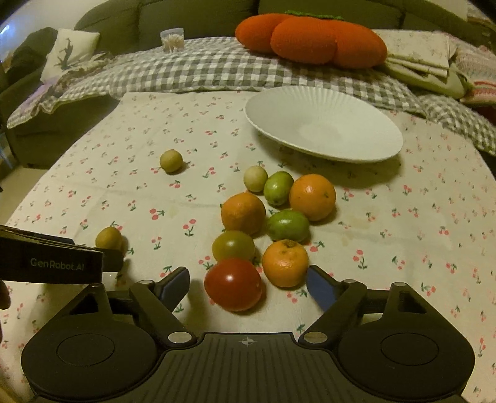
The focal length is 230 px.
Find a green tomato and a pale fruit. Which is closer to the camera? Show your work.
Green tomato: pixel (233, 245), depth ~ 16.4 cm
Pale fruit: pixel (255, 179), depth ~ 22.0 cm
Compare the depths: 16.4 < 22.0
Closer to the camera: green tomato
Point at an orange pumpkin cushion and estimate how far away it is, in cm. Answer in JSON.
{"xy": [310, 40], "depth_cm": 32.7}
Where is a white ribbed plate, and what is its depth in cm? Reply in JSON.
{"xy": [356, 149], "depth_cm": 26.5}
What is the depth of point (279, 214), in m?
0.185
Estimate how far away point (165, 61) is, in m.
0.426
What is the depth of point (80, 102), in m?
0.486
